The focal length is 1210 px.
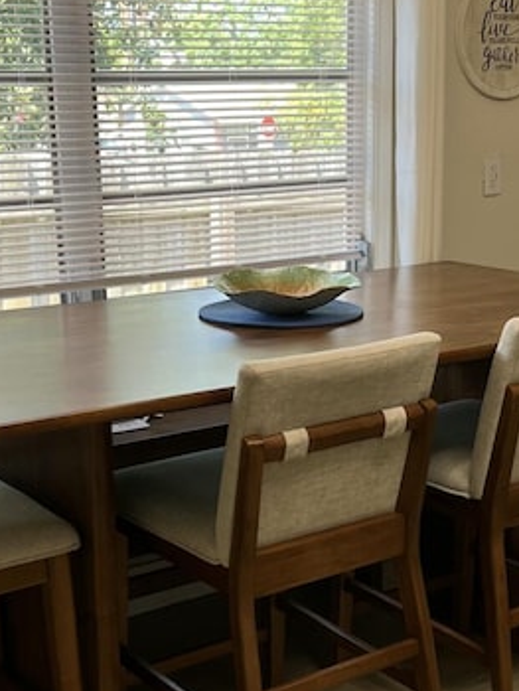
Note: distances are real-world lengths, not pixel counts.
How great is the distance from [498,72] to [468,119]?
0.18m

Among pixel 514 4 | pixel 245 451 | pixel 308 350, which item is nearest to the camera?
pixel 245 451

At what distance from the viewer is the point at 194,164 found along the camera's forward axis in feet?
11.1

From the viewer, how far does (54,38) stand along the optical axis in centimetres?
308

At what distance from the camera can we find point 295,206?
3.59 meters

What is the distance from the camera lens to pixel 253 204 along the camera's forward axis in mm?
3503

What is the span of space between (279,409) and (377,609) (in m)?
1.41

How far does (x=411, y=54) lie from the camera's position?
3493mm

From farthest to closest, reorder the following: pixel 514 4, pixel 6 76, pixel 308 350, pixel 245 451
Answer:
pixel 514 4 > pixel 6 76 > pixel 308 350 > pixel 245 451

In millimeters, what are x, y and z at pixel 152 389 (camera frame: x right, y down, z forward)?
(-183, 78, 2092)

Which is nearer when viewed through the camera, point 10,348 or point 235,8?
point 10,348

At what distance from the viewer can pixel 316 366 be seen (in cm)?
202

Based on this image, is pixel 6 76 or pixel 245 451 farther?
pixel 6 76

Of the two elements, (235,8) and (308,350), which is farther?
(235,8)

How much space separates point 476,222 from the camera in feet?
12.7

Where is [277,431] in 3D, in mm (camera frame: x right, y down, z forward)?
(30, 144, 2017)

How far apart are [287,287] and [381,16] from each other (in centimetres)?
116

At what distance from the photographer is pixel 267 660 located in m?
2.85

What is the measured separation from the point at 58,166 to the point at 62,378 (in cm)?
110

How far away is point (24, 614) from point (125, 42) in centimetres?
153

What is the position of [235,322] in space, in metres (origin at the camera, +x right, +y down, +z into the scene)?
(-0.05, -0.05, 2.65)

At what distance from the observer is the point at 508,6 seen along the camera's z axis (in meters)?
3.80

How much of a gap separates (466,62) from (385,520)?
1.91 metres
